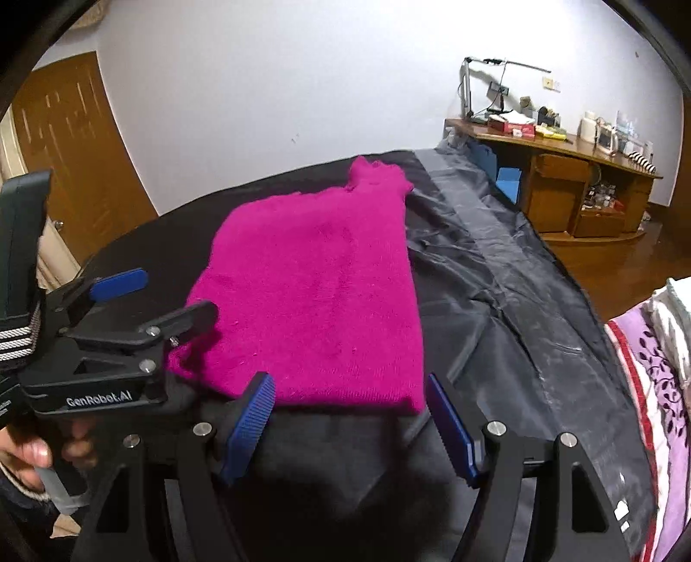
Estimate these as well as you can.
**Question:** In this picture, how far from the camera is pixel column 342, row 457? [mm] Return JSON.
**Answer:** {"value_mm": 141}

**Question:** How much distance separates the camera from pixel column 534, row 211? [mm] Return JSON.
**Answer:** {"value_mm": 1139}

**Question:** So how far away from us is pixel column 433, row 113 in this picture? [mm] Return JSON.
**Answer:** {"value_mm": 1252}

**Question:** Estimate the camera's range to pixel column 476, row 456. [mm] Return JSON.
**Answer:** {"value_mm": 62}

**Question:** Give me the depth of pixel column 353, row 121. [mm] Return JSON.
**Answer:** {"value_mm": 1305}

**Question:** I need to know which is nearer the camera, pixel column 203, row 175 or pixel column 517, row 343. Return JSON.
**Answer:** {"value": "pixel column 517, row 343"}

